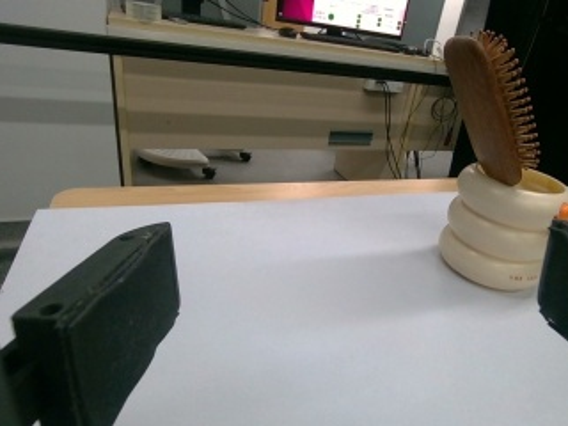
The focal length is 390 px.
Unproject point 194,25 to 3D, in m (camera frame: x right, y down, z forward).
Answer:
(-0.307, -0.650, 1.365)

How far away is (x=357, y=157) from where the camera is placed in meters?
2.079

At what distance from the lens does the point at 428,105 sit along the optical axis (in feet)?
5.600

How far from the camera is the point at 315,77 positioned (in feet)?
4.876

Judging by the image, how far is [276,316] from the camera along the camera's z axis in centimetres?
28.8

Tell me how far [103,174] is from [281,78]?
72.1 centimetres

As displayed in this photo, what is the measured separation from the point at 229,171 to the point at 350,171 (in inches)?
26.52

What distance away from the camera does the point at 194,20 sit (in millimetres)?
1508

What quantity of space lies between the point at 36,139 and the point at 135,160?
0.848 meters

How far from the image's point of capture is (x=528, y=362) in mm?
266

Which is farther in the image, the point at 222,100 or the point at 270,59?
the point at 222,100

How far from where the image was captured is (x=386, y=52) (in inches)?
61.31

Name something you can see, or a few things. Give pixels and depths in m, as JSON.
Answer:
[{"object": "cup", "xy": [503, 231], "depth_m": 0.317}]

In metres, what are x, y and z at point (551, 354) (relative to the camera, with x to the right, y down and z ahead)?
(0.204, 0.108, 0.274)

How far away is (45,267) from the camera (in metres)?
0.314

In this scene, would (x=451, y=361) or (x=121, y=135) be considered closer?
(x=451, y=361)

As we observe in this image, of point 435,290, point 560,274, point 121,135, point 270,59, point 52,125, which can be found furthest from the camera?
point 121,135

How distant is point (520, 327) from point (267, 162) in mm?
2084
